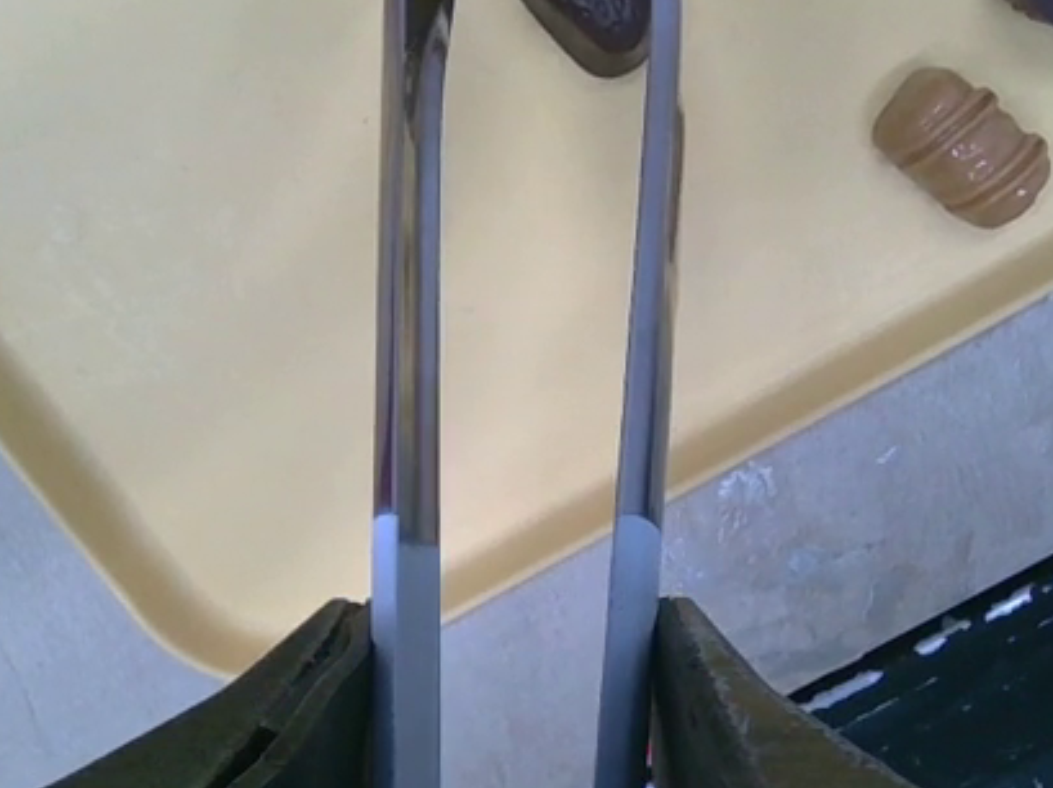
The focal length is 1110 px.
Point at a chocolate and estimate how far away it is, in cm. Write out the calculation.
Pixel: (948, 135)
Endpoints: (896, 89), (1031, 204)
Span in the image = √((1031 − 896)² + (204 − 89)²) = 177 px
True span ≈ 3.3 cm
Depth = focal length × true span / span in the image = 1110 × 3.3 / 177 = 20.7 cm
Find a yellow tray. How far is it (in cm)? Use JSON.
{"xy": [16, 14], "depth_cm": 20.6}
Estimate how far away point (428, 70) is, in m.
0.154
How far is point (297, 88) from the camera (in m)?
0.212
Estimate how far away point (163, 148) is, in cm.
21.5
